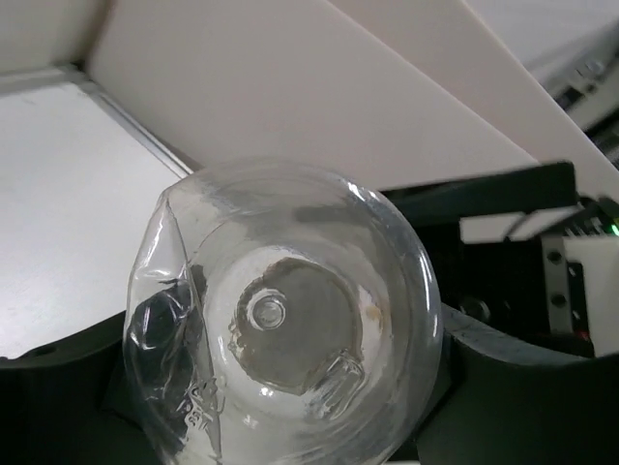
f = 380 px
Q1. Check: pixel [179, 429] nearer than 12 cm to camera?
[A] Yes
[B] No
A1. A

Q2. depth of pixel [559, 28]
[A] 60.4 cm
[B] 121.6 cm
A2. B

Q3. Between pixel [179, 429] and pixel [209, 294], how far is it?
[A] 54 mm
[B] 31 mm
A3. B

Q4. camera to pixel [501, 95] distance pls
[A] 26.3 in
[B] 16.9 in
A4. A

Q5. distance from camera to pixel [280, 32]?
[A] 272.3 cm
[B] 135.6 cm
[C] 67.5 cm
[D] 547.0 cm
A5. C

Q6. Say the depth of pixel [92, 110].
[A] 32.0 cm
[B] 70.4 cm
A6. B

